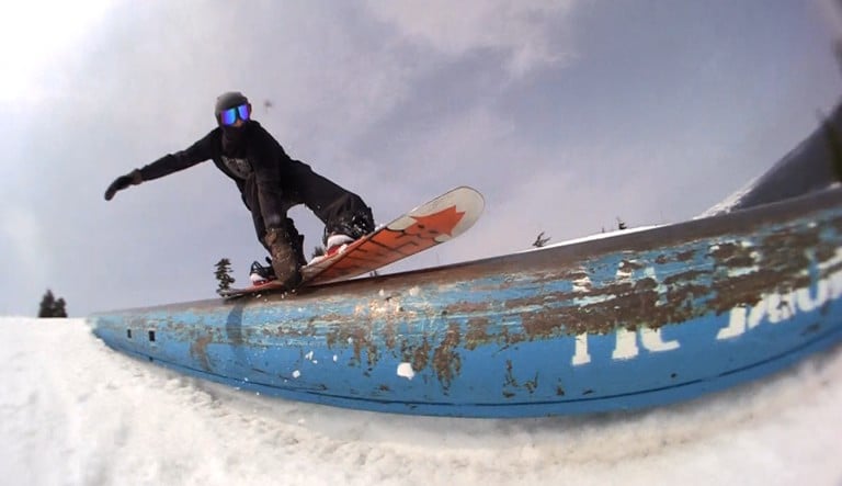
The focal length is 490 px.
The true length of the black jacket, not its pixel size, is 0.90 meters.
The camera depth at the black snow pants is 3.16 meters.
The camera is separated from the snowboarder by 2.91 meters.
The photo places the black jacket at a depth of 3.23 meters.
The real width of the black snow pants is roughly 0.50 meters.
